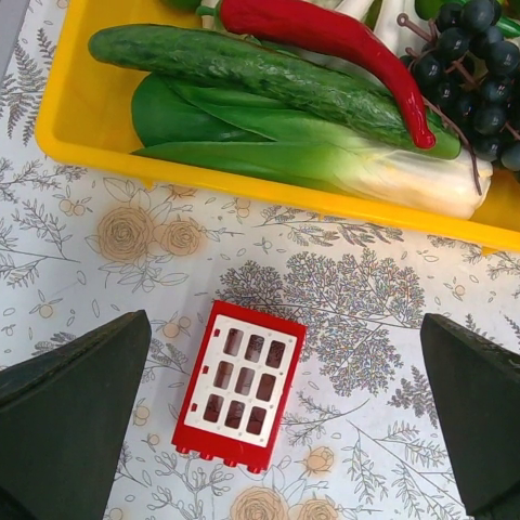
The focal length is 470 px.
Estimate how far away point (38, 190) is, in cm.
33.9
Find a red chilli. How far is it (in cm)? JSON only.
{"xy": [289, 22], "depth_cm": 27.5}
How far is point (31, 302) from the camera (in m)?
0.329
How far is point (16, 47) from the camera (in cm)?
35.1
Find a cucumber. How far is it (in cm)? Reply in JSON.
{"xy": [194, 54], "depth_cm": 25.8}
